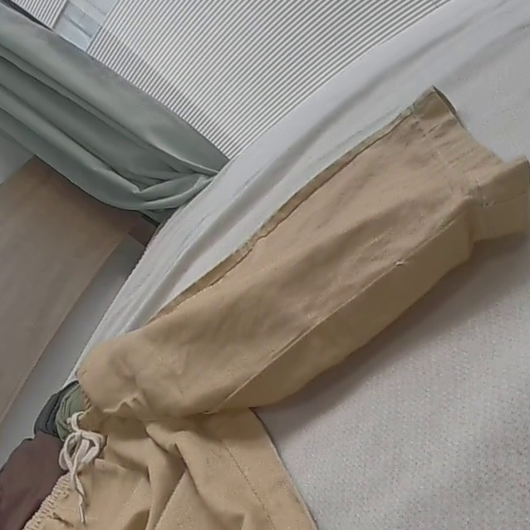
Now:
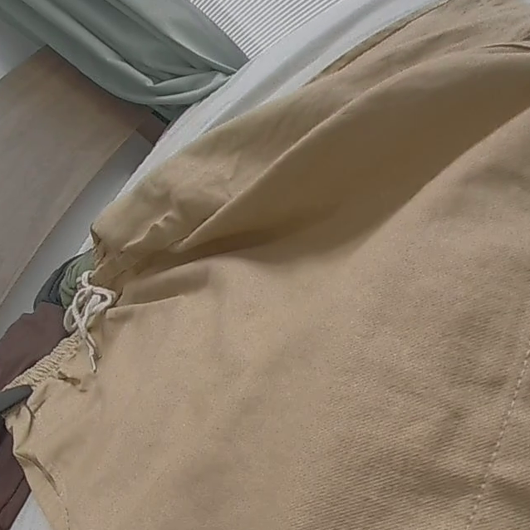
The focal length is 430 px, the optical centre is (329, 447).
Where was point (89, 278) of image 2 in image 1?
[78, 421]
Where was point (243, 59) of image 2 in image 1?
[222, 160]
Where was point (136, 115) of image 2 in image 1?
[126, 220]
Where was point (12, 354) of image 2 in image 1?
[15, 486]
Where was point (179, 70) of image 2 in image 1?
[162, 174]
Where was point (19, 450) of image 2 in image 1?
out of view
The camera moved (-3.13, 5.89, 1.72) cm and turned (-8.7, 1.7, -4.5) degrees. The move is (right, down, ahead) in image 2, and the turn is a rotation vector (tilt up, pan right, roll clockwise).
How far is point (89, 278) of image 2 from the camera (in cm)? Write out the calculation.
Match in image 1: (78, 421)
Lens distortion: too large to triangulate
Depth ≈ 37.6 cm
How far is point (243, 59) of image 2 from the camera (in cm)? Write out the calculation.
Match in image 1: (222, 160)
Lens distortion: too large to triangulate
Depth ≈ 93.9 cm
